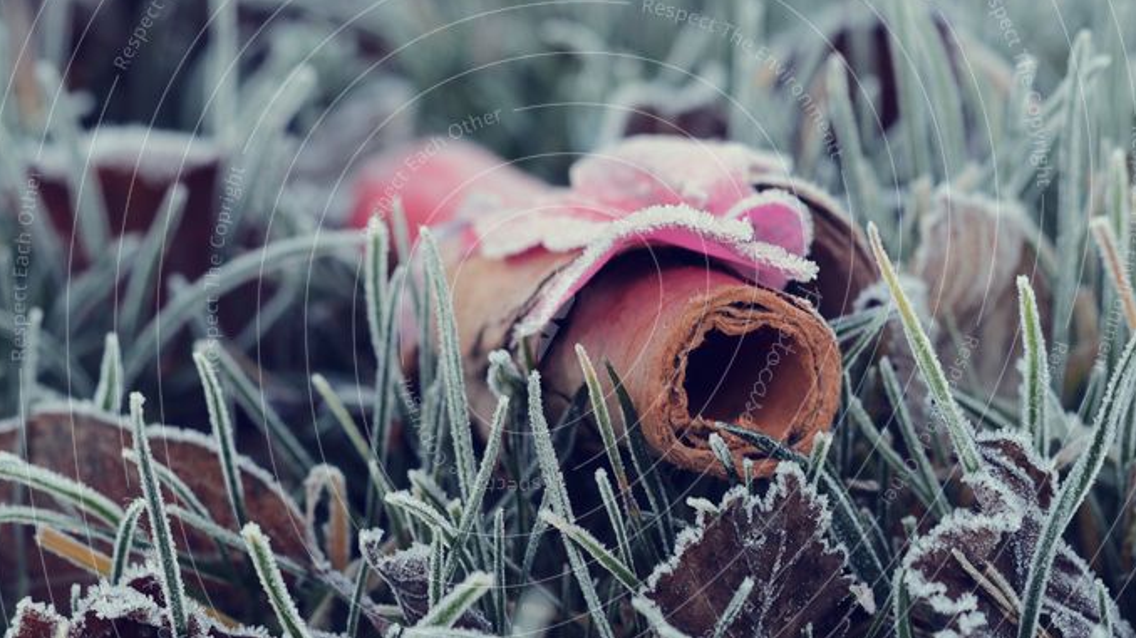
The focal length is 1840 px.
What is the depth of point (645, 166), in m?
0.224
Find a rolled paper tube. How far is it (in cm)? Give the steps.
Pixel: (632, 308)
Opposite edges: (356, 193), (838, 389)
Size in pixels = sqrt((838 - 356)**2 + (389 - 193)**2) = 520 px
Actual size ~ 5.7 cm
Depth = focal length * actual size / size in pixels = 1840 * 5.7 / 520 = 20.2 cm
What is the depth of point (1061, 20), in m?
0.283
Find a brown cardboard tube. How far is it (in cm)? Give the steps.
Pixel: (702, 359)
Opposite edges: (568, 319), (836, 399)
Size in pixels = sqrt((836 - 568)**2 + (399 - 319)**2) = 280 px
Actual size ~ 3.0 cm
Depth = focal length * actual size / size in pixels = 1840 * 3.0 / 280 = 19.7 cm
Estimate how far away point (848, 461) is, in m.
0.212
